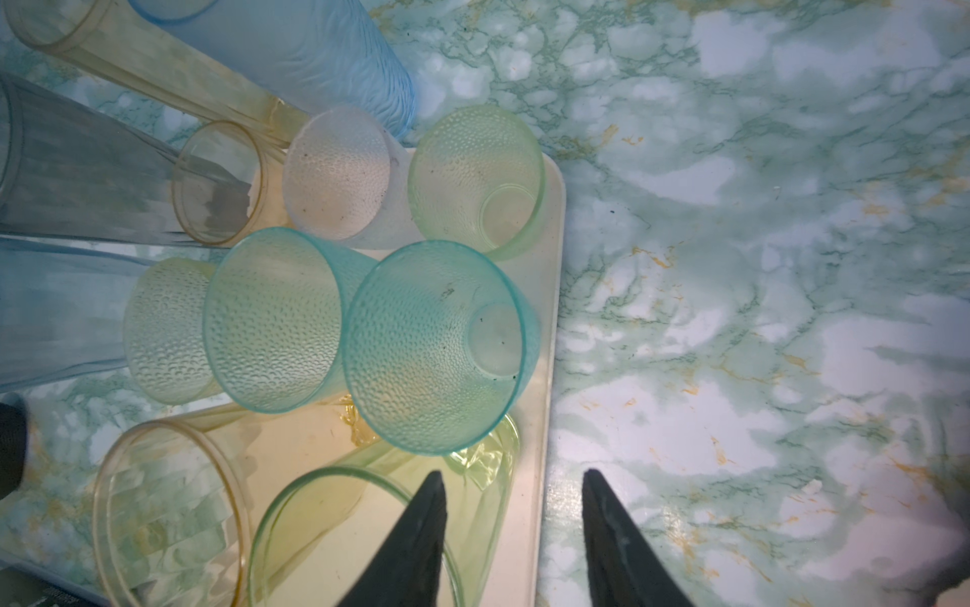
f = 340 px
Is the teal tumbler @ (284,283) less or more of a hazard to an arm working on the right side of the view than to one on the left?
Less
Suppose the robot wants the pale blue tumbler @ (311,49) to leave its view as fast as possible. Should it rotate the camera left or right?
Right
